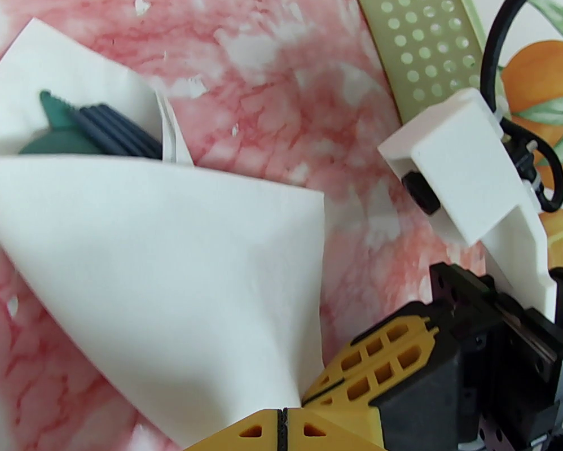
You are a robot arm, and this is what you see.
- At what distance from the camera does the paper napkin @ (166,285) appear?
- 10.4cm
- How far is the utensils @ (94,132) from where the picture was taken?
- 9.3cm
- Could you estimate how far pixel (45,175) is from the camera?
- 7.7cm
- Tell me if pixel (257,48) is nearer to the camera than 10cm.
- no
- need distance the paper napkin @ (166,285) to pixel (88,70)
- 6.8cm
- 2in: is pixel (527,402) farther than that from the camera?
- yes
